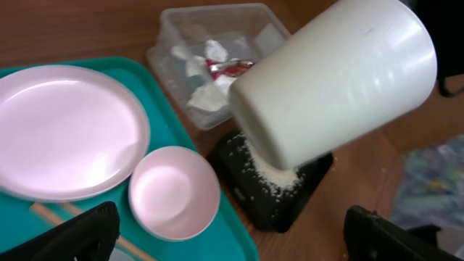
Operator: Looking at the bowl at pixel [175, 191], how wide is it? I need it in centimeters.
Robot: 11.7cm
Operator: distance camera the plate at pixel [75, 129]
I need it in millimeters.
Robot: 311mm
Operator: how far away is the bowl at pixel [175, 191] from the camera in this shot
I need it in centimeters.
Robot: 32.7cm
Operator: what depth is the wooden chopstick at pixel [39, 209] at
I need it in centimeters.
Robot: 25.4cm
